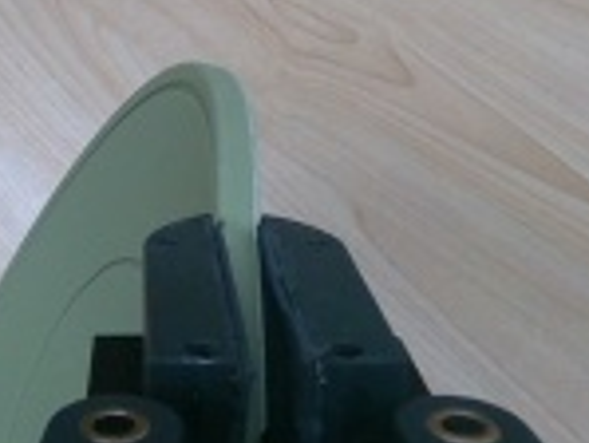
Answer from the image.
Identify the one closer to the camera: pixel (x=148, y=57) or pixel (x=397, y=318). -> Pixel (x=397, y=318).
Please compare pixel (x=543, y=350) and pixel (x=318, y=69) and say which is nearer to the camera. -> Pixel (x=543, y=350).
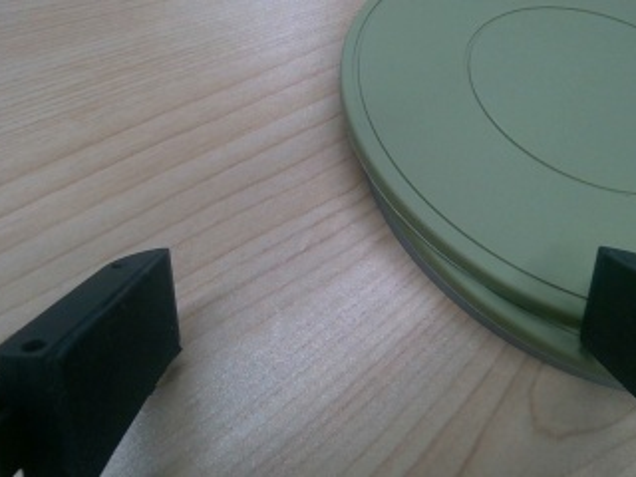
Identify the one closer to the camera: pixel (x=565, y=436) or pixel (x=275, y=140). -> Pixel (x=565, y=436).
